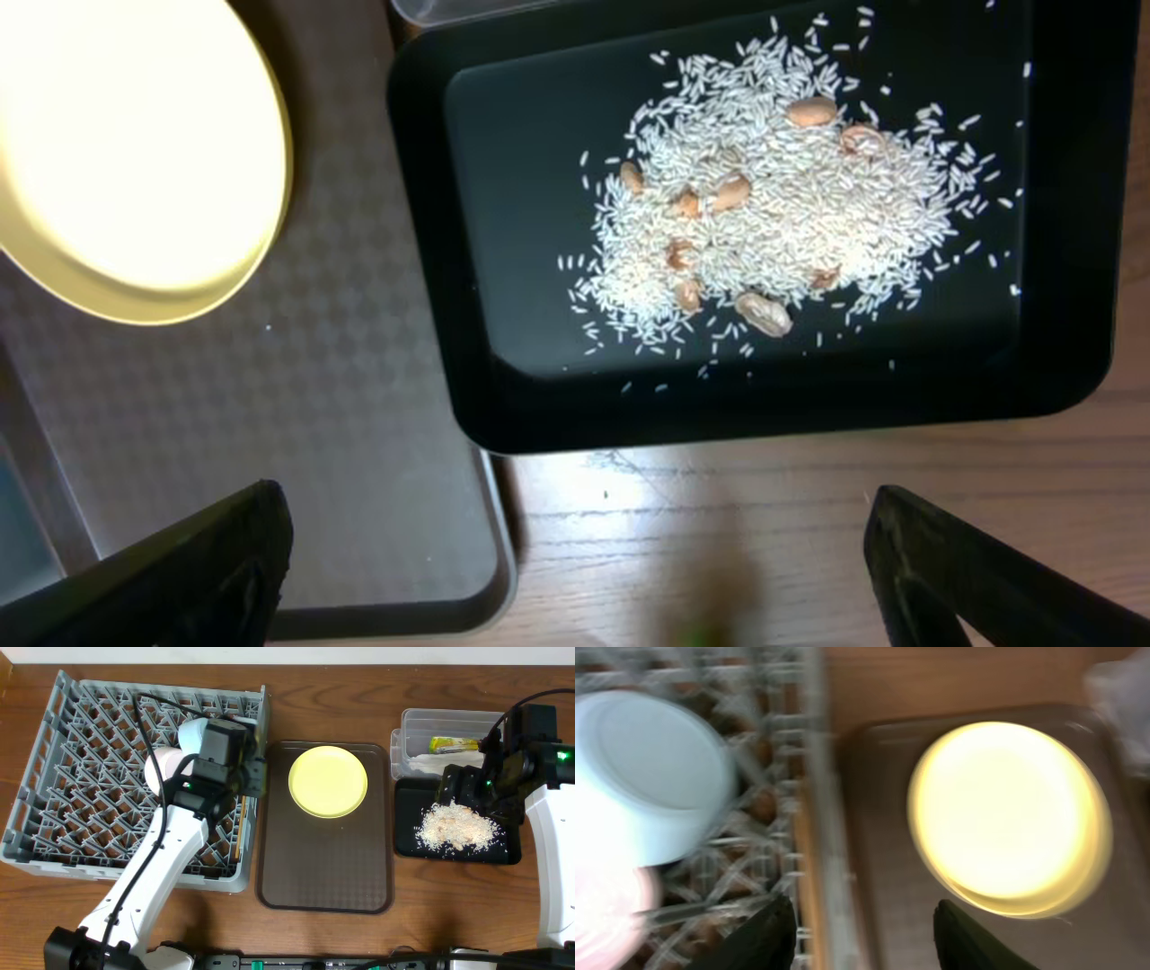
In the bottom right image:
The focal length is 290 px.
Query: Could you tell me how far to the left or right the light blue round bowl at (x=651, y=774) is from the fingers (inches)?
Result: 4.9in left
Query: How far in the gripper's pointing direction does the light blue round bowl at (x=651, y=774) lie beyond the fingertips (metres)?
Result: 0.090m
